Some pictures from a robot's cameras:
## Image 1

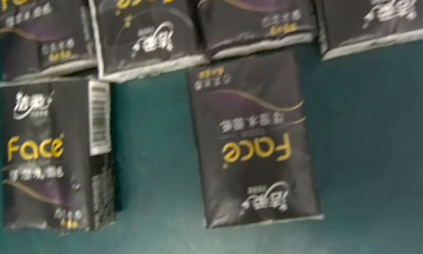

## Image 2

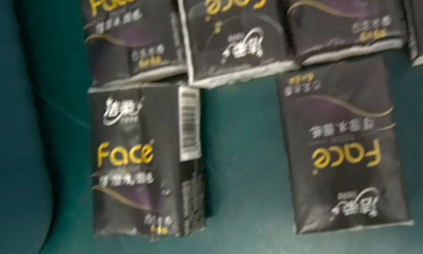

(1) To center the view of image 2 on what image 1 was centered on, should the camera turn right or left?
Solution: Right.
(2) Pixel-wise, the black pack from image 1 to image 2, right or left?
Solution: Right.
